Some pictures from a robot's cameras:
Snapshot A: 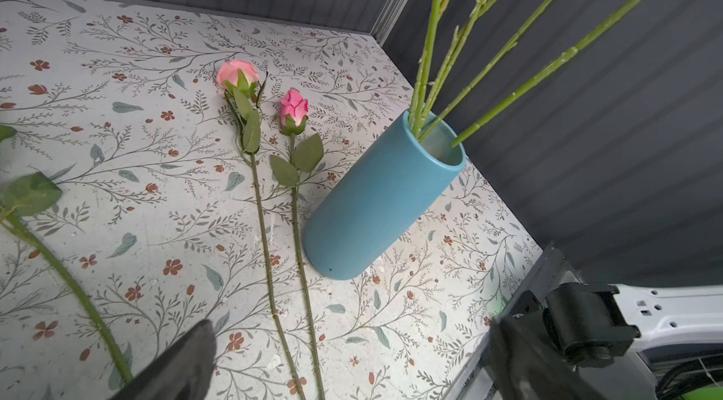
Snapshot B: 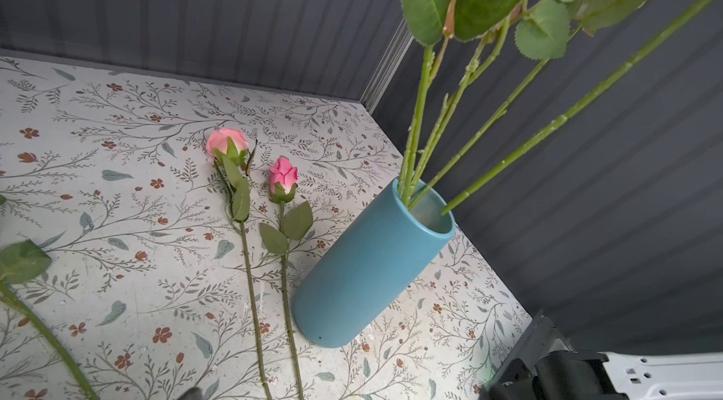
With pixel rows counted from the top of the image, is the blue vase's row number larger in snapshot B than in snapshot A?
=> yes
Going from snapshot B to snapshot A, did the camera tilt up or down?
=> down
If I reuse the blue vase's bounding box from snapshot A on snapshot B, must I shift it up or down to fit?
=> down
